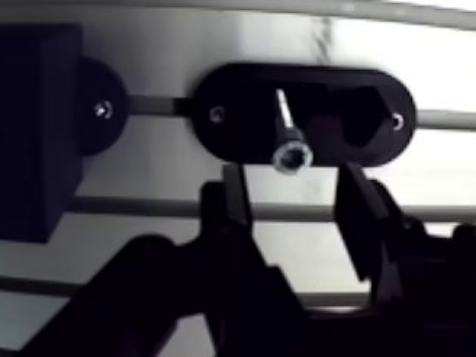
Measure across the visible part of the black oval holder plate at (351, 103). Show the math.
Actual span ≈ 10.4 cm
Edges: (189, 112), (415, 117)
Span in pixels = √((415 − 189)² + (117 − 112)²) = 226 px
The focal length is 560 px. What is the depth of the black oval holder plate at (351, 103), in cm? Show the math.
Depth = focal length × actual span / span in pixels = 560 × 10.4 / 226 = 25.8 cm
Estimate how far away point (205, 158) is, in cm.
26.0
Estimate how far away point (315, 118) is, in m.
0.25
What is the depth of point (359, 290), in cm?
27.9
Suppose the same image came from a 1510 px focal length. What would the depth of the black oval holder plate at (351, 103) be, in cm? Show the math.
Depth = focal length × actual span / span in pixels = 1510 × 10.4 / 226 = 69.5 cm
